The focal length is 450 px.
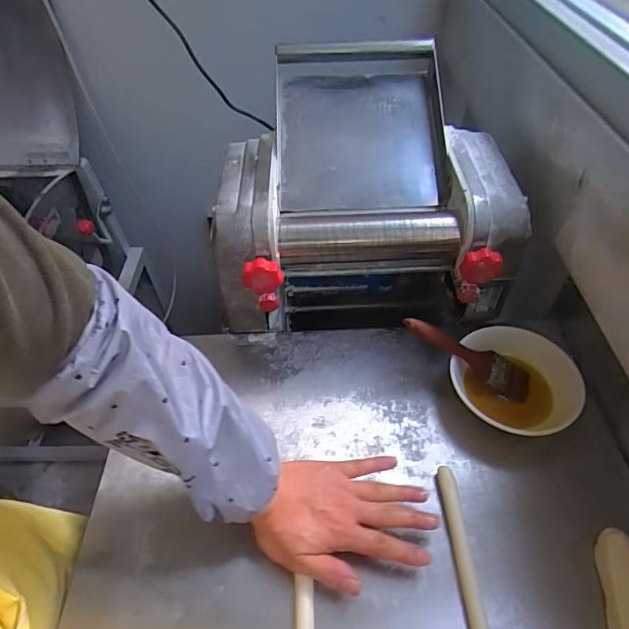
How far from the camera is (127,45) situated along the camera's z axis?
81.2 cm

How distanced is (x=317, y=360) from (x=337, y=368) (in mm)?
31

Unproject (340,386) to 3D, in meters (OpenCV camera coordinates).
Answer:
(0.034, 0.095, 0.580)

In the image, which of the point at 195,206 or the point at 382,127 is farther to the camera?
the point at 195,206

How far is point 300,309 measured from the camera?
706mm

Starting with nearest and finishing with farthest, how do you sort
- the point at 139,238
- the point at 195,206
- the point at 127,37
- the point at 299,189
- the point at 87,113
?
the point at 299,189, the point at 127,37, the point at 87,113, the point at 195,206, the point at 139,238

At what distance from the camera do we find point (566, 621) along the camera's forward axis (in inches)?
15.87

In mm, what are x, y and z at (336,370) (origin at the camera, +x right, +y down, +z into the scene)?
(30, 75, 599)

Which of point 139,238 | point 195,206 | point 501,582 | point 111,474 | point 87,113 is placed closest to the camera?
point 501,582

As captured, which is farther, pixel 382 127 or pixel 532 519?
pixel 382 127

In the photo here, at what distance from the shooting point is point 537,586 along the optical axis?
1.394 ft

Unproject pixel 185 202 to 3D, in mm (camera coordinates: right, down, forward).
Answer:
(-346, -300, 1204)

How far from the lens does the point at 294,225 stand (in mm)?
543

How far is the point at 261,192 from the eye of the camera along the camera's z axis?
1.711ft

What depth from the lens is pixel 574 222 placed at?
0.498m

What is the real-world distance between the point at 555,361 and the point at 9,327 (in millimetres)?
548

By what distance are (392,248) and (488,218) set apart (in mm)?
113

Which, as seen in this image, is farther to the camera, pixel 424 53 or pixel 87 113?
pixel 87 113

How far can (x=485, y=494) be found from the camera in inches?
19.16

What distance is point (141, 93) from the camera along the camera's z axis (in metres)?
0.910

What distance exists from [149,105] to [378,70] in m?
0.518

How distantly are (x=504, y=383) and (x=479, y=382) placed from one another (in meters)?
0.029

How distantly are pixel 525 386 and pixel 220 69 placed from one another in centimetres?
66.9
